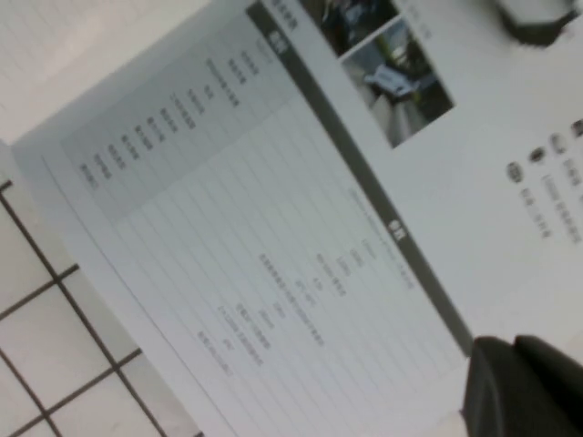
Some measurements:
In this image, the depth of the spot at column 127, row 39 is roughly 23 cm.
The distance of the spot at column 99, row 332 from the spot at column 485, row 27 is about 22 cm.
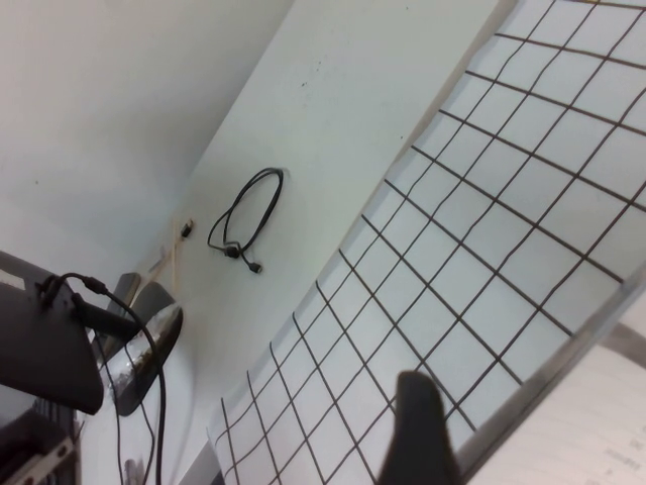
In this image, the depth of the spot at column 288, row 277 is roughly 65 cm.
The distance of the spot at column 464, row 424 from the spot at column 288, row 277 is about 31 cm.
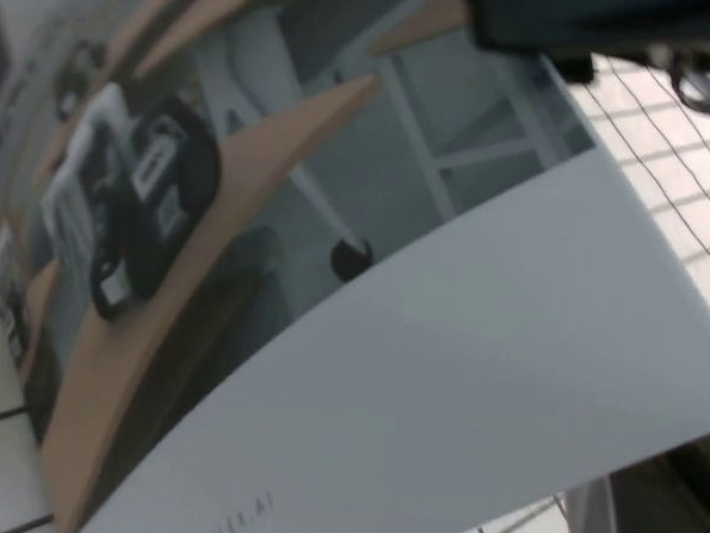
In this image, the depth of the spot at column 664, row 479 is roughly 9 cm.
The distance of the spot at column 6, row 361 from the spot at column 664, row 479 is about 26 cm.
